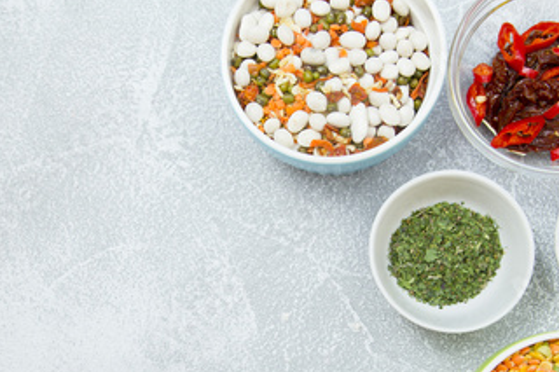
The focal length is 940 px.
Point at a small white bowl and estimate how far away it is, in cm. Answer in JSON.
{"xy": [477, 203], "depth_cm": 42.8}
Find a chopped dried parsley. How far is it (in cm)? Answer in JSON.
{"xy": [444, 254], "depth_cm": 41.4}
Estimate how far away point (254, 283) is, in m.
0.43
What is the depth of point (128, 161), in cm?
43.9
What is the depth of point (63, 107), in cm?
44.2
